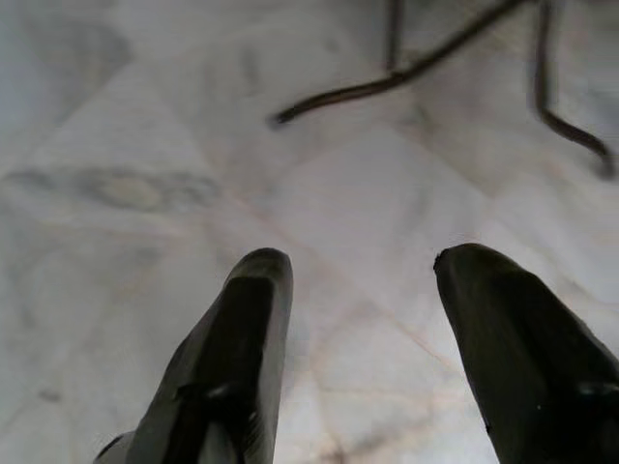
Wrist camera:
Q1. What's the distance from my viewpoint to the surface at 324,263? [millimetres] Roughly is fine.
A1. 645 mm

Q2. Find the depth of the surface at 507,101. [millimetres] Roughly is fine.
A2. 777 mm

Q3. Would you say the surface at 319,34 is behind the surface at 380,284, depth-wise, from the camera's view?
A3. yes

